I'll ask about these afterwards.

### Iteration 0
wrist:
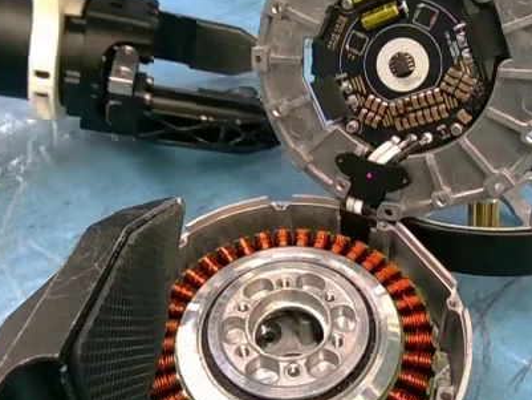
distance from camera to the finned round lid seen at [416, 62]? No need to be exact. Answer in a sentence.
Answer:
The camera is separated from the finned round lid seen at [416, 62] by 0.15 m.
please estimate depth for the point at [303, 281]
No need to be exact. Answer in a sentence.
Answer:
The point at [303, 281] appears at a camera distance of 0.16 m.
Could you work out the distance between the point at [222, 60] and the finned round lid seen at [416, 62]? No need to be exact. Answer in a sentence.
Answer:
The real-world distance between the point at [222, 60] and the finned round lid seen at [416, 62] is approximately 0.14 m.

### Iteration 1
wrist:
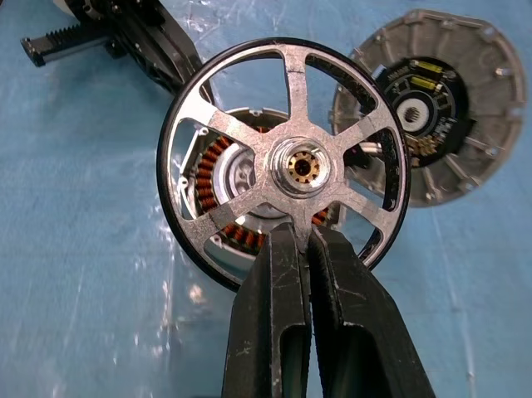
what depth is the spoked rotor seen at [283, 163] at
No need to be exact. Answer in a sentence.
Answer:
Judging by eye, the spoked rotor seen at [283, 163] is 0.10 m from the camera.
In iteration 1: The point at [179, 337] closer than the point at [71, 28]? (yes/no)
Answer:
Yes.
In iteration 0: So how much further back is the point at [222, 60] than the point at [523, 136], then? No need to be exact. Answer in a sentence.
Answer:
The difference in camera distance, the point at [222, 60] minus the point at [523, 136], is 0.13 m.

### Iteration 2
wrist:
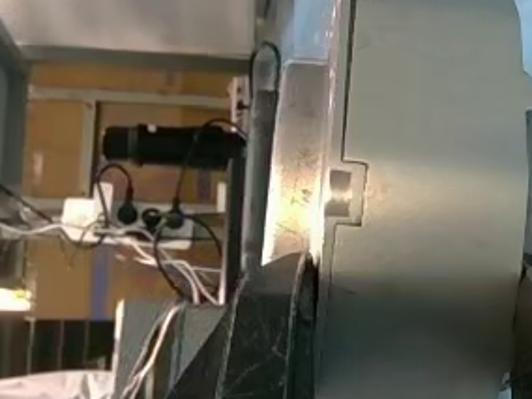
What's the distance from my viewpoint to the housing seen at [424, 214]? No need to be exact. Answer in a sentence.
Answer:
The distance between the lens and the housing seen at [424, 214] is 0.09 m.
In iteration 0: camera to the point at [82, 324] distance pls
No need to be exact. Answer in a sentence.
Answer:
The point at [82, 324] sits 0.07 m from the camera.
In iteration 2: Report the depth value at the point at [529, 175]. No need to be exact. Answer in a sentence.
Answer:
The camera sees the point at [529, 175] at a depth of 0.09 m.
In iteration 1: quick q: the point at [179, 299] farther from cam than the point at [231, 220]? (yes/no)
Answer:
Yes.
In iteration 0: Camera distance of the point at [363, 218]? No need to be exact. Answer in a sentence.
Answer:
The point at [363, 218] has a depth from the camera of 0.17 m.
